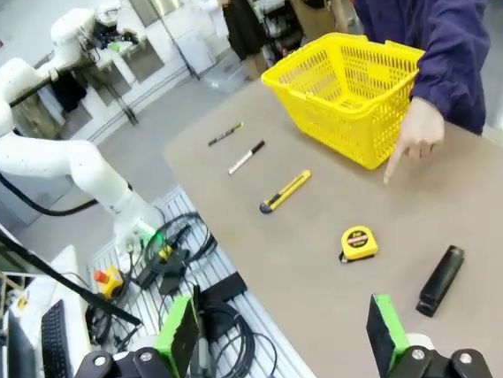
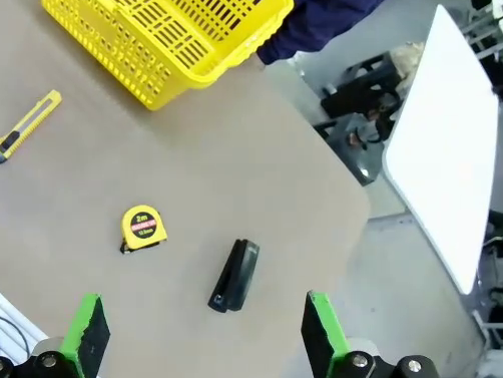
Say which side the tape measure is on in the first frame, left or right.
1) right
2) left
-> 1
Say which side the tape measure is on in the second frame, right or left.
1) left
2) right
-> 1
